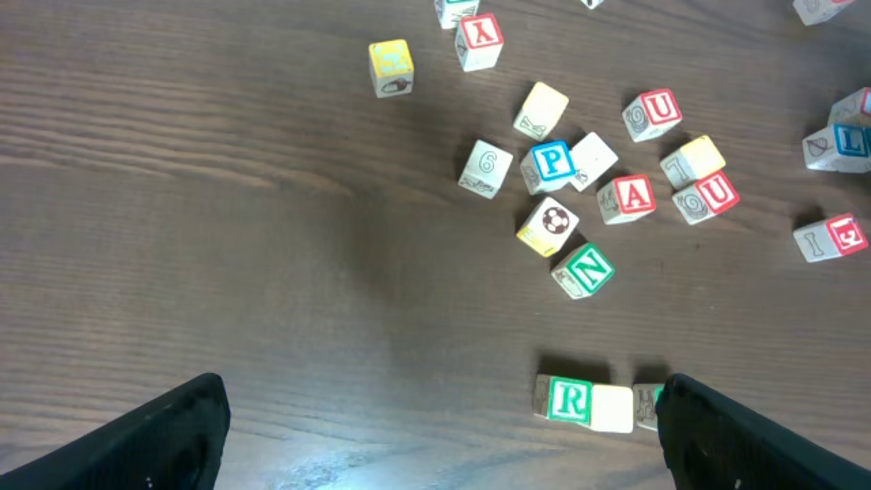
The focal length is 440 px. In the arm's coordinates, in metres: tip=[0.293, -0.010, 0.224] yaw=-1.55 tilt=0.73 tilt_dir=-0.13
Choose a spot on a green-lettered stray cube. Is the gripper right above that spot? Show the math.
Green-lettered stray cube: at (564, 395)
Going straight down, the gripper lands at: (392, 375)
Error right in the picture ≈ 0.115 m
Error up in the picture ≈ -0.012 m
Picture right, in the arm's axes = (cos(yaw), sin(yaw)) = (cos(-1.55), sin(-1.55)) = (0.021, -1.000)
Picture up, in the arm's axes = (-sin(yaw), cos(yaw)) = (1.000, 0.021)
Move = error right * picture right + error up * picture up = 0.115 * (0.021, -1.000) + (-0.012) * (1.000, 0.021) = (-0.010, -0.115) m
New position = tip + move = (0.293, -0.010) + (-0.010, -0.115) = (0.283, -0.125) m
Distance to move = sqrt((-0.010)^2 + (-0.115)^2) = 0.115 m
Lined up (within 0.02 m)? 0.115 >= 0.02, so no
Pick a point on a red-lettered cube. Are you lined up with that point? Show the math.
Red-lettered cube: at (628, 199)
Going straight down, the gripper lands at: (392, 375)
Error right in the picture ≈ 0.174 m
Error up in the picture ≈ 0.131 m
Picture right, in the arm's axes = (cos(yaw), sin(yaw)) = (cos(-1.55), sin(-1.55)) = (0.021, -1.000)
Picture up, in the arm's axes = (-sin(yaw), cos(yaw)) = (1.000, 0.021)
Move = error right * picture right + error up * picture up = 0.174 * (0.021, -1.000) + 0.131 * (1.000, 0.021) = (0.135, -0.171) m
New position = tip + move = (0.293, -0.010) + (0.135, -0.171) = (0.428, -0.181) m
Distance to move = sqrt(0.135^2 + (-0.171)^2) = 0.218 m
Lined up (within 0.02 m)? 0.218 >= 0.02, so no
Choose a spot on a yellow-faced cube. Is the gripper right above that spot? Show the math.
Yellow-faced cube: at (391, 66)
Going straight down, the gripper lands at: (392, 375)
Error right in the picture ≈ -0.011 m
Error up in the picture ≈ 0.229 m
Picture right, in the arm's axes = (cos(yaw), sin(yaw)) = (cos(-1.55), sin(-1.55)) = (0.021, -1.000)
Picture up, in the arm's axes = (-sin(yaw), cos(yaw)) = (1.000, 0.021)
Move = error right * picture right + error up * picture up = -0.011 * (0.021, -1.000) + 0.229 * (1.000, 0.021) = (0.229, 0.016) m
New position = tip + move = (0.293, -0.010) + (0.229, 0.016) = (0.522, 0.006) m
Distance to move = sqrt(0.229^2 + 0.016^2) = 0.230 m
Lined up (within 0.02 m)? 0.230 >= 0.02, so no
